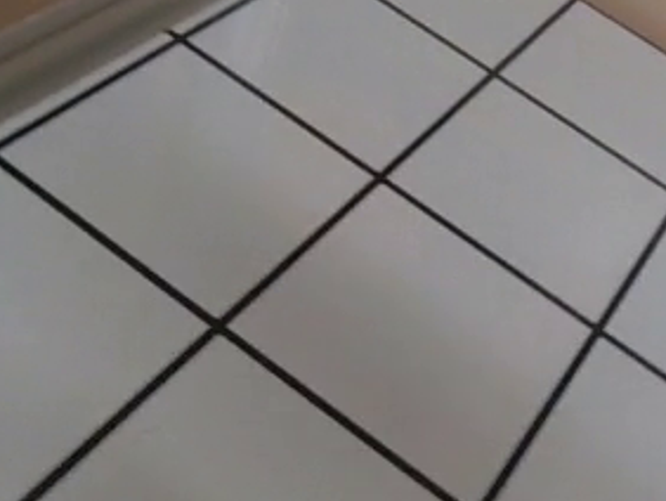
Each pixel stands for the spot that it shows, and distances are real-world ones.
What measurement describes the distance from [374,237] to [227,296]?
0.06m

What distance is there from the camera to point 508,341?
327 millimetres

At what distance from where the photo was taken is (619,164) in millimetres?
413

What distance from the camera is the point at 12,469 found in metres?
0.25

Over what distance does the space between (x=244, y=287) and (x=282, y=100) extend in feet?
0.33

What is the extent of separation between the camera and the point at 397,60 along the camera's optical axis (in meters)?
0.42

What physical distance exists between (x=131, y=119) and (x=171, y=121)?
1.5 centimetres

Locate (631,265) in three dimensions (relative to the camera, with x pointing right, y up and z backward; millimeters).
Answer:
(119, -6, -372)

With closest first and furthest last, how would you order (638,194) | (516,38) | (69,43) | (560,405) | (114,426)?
(114,426)
(560,405)
(69,43)
(638,194)
(516,38)

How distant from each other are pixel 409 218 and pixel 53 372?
0.15 m

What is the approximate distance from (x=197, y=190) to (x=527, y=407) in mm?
137

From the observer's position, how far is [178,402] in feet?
0.90

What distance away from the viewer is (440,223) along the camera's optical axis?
357 mm

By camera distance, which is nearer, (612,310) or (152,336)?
(152,336)

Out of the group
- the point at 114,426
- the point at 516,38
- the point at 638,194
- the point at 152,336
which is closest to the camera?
the point at 114,426

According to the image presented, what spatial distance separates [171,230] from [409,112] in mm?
127

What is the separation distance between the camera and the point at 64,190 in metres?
0.32

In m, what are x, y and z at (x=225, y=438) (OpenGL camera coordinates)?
(-0.032, -0.055, -0.271)

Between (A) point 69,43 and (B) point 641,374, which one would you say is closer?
(B) point 641,374

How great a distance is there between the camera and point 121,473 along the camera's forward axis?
25.5cm

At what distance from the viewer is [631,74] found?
0.46m

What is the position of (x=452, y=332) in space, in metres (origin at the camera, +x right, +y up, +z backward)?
(0.041, -0.029, -0.323)

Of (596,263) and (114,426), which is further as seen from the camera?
(596,263)
